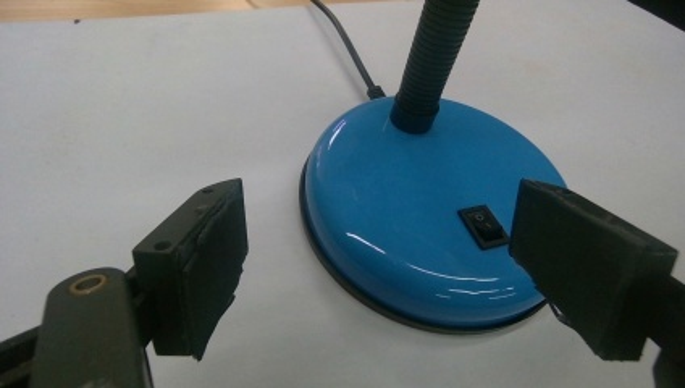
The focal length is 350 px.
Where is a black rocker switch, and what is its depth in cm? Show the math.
Pixel: (483, 227)
Edge pixels: (471, 207), (497, 246)
Size in pixels = sqrt((497 - 471)**2 + (246 - 207)**2) = 47 px
Actual size ~ 2.0 cm
Distance from the camera = focal length * actual size / size in pixels = 350 * 2.0 / 47 = 14.9 cm
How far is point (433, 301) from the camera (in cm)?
14.0
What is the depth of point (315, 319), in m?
0.147
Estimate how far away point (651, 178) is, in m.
0.229
